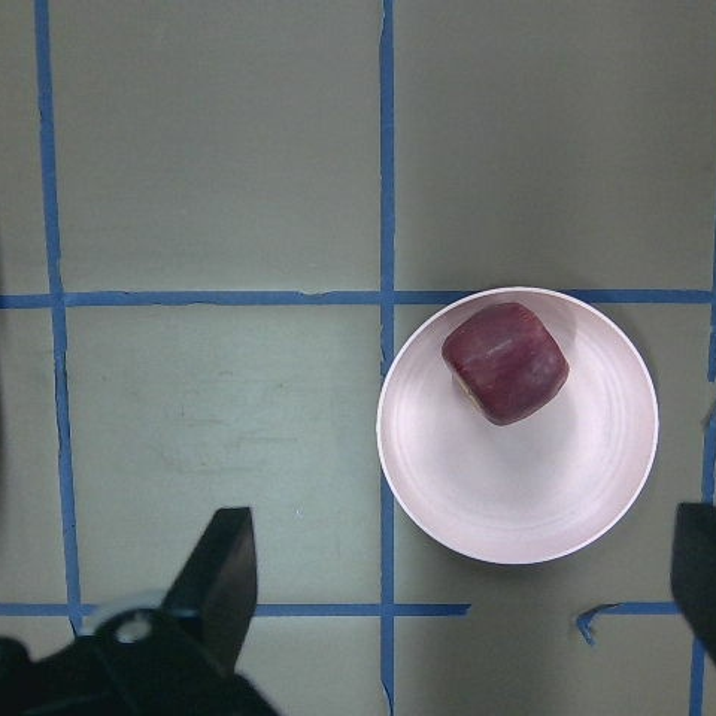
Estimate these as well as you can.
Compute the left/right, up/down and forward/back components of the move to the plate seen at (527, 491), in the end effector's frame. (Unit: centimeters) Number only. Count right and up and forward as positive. [+6.6, -13.4, +33.8]
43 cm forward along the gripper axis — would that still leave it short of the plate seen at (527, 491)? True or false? false
